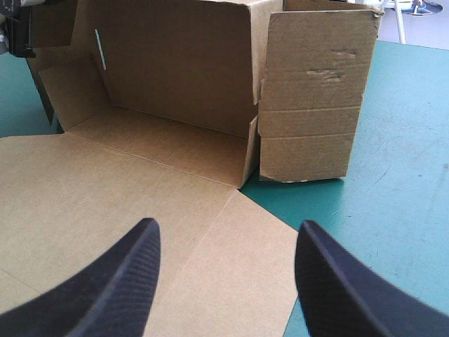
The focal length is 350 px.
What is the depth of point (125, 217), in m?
0.366
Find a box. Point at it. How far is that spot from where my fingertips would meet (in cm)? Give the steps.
Where the fingertips would meet: at (227, 243), depth ≈ 12.2 cm
Box: at (313, 81), depth ≈ 33.1 cm
Ahead = object depth - fingertip depth = 33.1 - 12.2 = 20.9 cm
Right of the fingertips ≈ 8.4 cm
Down from the fingertips ≈ -10.0 cm
Straight-line distance = √(ahead² + right² + down²) = √(20.9² + 8.4² + (-10.0)²) = 24.6 cm
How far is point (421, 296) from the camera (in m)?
0.284
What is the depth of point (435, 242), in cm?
32.4
